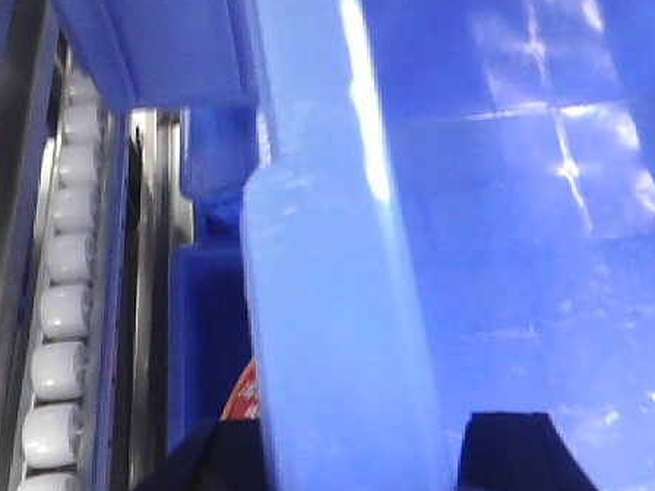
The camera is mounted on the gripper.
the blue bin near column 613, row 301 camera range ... 0.276 meters.
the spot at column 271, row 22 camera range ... 0.112 meters.
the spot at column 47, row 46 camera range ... 0.583 meters.
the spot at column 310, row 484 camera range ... 0.087 meters.
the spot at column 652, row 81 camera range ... 0.301 meters.
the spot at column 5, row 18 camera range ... 0.575 meters.
